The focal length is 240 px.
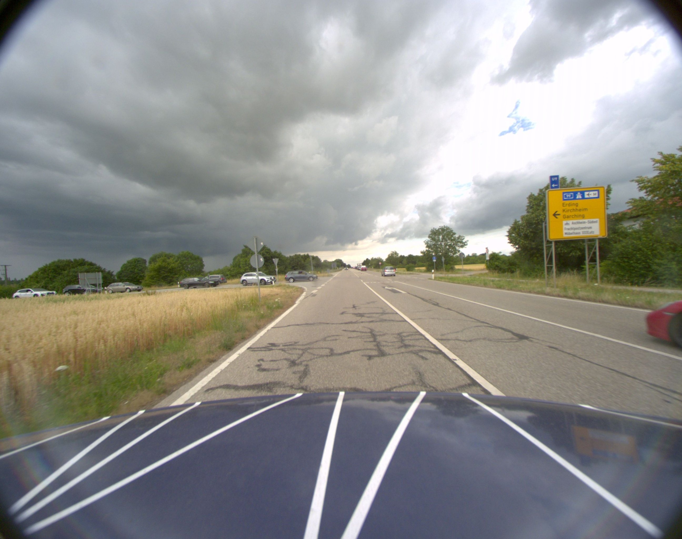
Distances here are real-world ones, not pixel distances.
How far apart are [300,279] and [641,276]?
27803mm

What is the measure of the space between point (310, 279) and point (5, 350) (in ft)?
88.7

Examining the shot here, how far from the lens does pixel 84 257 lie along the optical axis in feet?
187

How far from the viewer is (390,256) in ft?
257

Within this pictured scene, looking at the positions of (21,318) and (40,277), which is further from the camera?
(40,277)

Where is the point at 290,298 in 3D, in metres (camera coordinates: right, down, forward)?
(-2.84, 1.42, 13.23)

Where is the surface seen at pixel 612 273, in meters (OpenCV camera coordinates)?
(17.61, 0.10, 15.62)

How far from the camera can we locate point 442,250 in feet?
142

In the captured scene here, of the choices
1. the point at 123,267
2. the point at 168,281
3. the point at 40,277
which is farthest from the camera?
the point at 123,267

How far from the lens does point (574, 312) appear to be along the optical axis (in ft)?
23.7

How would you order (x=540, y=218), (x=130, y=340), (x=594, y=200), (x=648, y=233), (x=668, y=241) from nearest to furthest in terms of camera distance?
1. (x=130, y=340)
2. (x=594, y=200)
3. (x=668, y=241)
4. (x=648, y=233)
5. (x=540, y=218)

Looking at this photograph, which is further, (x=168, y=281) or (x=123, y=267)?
(x=123, y=267)

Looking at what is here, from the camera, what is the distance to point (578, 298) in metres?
9.00

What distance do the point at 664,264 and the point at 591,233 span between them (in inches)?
193

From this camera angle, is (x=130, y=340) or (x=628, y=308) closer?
(x=130, y=340)

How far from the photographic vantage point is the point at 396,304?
9.99 meters

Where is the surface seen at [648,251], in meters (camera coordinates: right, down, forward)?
(16.09, -1.07, 12.58)

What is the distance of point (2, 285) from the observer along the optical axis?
7747 cm

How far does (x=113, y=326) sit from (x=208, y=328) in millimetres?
1792

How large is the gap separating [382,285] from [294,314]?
11.5m

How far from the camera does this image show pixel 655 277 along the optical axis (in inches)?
491

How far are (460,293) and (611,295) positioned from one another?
536cm

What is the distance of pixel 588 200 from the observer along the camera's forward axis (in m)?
11.1
